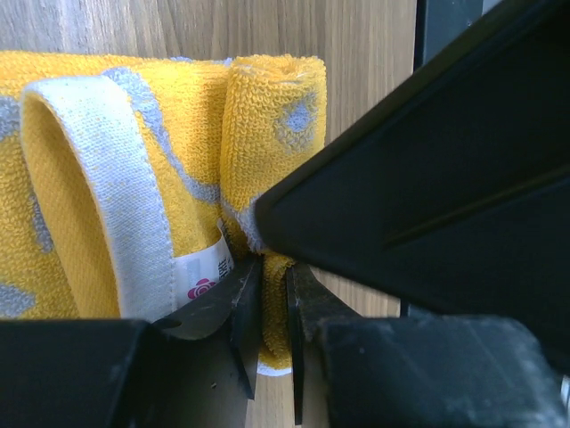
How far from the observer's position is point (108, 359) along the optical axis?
3.2cm

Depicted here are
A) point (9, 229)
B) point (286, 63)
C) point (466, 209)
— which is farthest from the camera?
point (286, 63)

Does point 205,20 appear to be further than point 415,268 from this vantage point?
Yes

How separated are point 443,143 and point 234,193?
0.226ft

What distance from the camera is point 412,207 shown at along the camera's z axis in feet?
0.22

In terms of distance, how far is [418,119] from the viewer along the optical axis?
61 mm

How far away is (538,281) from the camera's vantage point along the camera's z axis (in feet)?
0.20

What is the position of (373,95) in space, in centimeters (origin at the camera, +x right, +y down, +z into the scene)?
(5.4, -7.7, 21.7)

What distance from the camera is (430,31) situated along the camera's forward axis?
264 mm

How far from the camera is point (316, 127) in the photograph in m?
0.12

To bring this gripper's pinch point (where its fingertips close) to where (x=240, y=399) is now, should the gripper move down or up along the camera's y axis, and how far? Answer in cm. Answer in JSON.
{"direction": "down", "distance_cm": 2.8}

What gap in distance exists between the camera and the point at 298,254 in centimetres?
8.7

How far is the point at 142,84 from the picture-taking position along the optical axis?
0.282 ft

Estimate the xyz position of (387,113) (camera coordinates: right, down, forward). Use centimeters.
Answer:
(1.8, -1.9, 6.1)

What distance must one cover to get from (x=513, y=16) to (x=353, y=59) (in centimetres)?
16.2

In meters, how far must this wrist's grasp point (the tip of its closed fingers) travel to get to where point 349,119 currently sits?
0.10

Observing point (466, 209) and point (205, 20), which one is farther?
point (205, 20)

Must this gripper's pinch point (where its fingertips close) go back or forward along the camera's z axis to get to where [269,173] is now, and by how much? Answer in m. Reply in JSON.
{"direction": "back", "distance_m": 0.037}

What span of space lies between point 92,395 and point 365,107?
8.29 inches

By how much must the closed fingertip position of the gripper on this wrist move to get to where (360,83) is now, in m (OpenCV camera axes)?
(0.049, -0.096, 0.055)

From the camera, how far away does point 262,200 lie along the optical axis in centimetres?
9.2

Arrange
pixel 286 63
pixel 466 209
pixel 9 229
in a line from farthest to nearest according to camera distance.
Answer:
pixel 286 63, pixel 9 229, pixel 466 209

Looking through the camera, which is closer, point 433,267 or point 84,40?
point 433,267

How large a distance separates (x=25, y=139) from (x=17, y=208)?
0.70 inches

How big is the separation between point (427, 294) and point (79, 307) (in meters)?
0.09

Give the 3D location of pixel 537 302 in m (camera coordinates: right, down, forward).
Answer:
(0.045, 0.015, 0.062)

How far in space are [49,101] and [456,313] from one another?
9.3 centimetres
